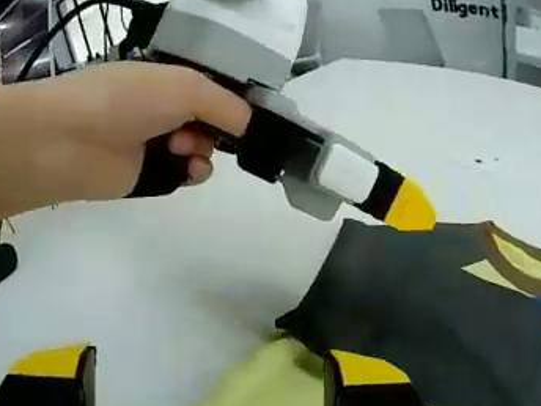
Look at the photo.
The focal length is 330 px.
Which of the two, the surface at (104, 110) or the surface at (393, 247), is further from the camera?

surface at (393, 247)

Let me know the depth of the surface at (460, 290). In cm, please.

21.9

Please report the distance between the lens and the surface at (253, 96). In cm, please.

14.8

